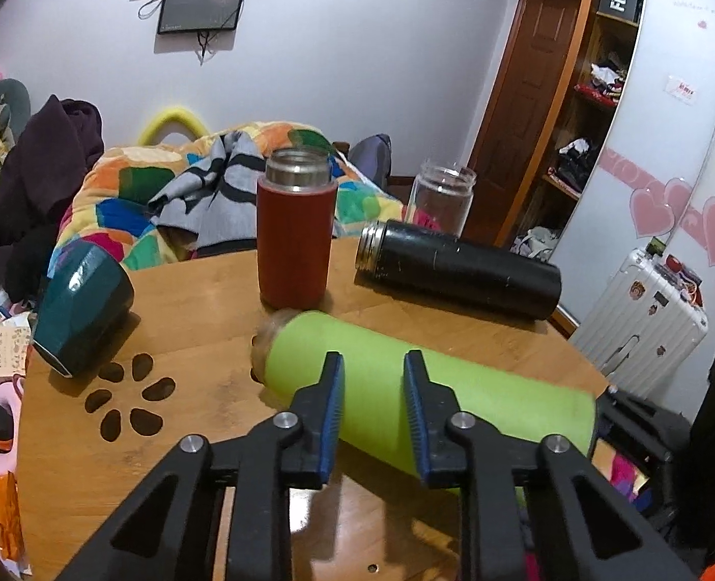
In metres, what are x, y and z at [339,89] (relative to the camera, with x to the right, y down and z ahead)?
(-0.127, -1.202, 1.604)

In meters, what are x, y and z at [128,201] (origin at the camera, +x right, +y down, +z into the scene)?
(-0.524, -0.196, 0.549)

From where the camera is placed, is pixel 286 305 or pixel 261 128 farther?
pixel 261 128

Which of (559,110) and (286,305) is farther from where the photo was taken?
(559,110)

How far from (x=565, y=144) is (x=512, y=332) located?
1549 mm

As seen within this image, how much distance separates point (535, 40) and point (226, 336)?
2644mm

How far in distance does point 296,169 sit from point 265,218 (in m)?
0.043

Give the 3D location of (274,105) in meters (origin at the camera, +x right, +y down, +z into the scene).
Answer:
(-0.482, -1.035, 1.498)

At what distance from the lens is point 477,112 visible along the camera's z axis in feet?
7.080

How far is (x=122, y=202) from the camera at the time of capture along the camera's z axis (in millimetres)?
534

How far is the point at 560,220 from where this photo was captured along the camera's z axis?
1509mm

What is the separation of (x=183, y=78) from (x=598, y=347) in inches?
84.02

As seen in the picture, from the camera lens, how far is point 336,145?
1.233 metres

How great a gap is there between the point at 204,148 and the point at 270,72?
91.1 cm

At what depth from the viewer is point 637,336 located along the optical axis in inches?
25.58

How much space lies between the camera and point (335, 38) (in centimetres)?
135.2

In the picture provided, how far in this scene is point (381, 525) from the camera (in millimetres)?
137

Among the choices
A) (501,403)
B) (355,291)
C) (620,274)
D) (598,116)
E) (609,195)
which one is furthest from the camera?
(598,116)

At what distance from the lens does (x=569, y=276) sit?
1269 mm

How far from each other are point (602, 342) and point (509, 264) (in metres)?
0.834

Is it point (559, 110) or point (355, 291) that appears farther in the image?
point (559, 110)

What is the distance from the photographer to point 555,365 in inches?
10.19

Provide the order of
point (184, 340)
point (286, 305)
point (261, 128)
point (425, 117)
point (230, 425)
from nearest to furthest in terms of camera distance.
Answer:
point (230, 425) → point (184, 340) → point (286, 305) → point (261, 128) → point (425, 117)
